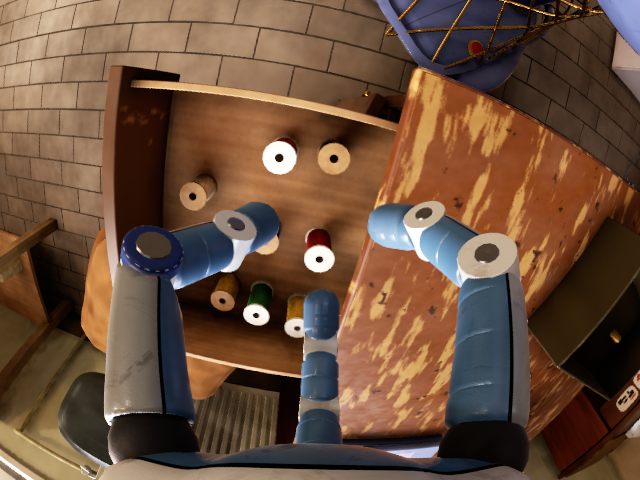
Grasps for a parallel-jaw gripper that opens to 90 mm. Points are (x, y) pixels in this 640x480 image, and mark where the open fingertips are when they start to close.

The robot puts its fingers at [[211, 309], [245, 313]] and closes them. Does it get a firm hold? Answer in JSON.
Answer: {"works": false, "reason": "finger_hits_object"}

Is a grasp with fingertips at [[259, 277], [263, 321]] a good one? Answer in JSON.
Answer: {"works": true}

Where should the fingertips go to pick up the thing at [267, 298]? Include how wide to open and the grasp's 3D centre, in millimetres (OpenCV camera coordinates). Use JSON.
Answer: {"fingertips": [[240, 295], [279, 305]], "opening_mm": 52, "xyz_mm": [-78, 78, 381]}

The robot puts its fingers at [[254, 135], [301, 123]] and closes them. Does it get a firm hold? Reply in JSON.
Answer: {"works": false, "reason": "slips"}

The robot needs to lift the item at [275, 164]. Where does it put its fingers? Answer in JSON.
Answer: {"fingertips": [[261, 139], [303, 166]]}

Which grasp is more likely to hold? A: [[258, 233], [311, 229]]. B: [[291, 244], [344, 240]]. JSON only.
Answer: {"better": "B", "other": "finger_hits_object"}

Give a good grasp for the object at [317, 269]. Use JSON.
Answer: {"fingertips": [[295, 247], [340, 245]]}

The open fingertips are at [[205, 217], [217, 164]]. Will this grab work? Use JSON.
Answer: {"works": true}

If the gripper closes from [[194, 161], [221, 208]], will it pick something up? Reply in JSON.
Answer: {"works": true}

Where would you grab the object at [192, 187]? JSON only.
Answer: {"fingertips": [[197, 167], [204, 209]]}

